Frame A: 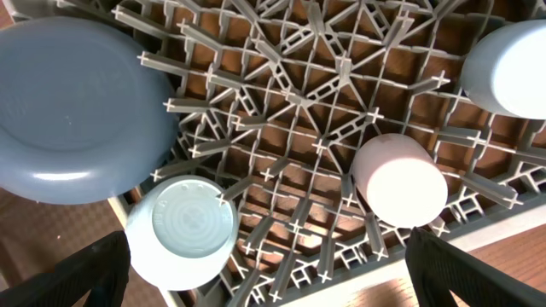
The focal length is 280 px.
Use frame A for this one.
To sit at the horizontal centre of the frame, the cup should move left.
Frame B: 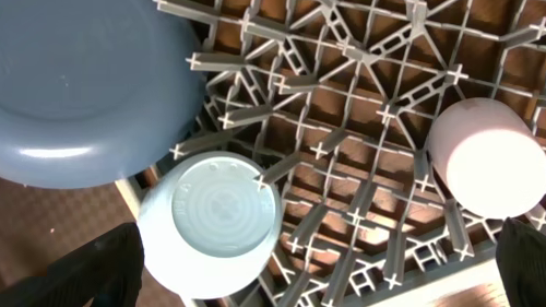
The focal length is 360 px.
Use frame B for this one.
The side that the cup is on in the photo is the right.
